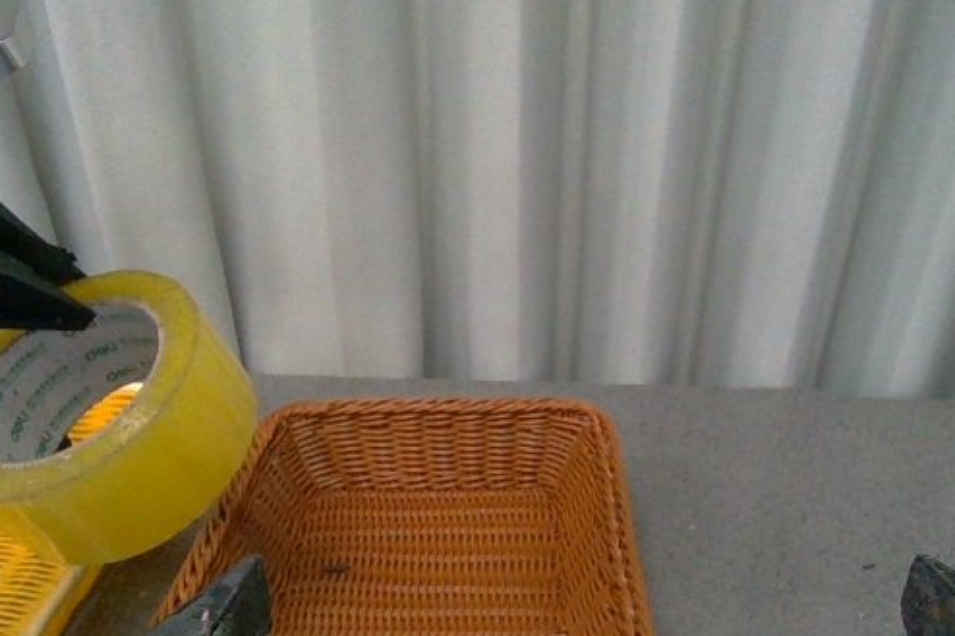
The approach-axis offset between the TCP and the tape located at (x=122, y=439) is 14 cm.
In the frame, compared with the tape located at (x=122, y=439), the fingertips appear lower.
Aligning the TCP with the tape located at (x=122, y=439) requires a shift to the left.
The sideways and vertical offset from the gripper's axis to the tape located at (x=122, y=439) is 14 cm to the left and 7 cm down.
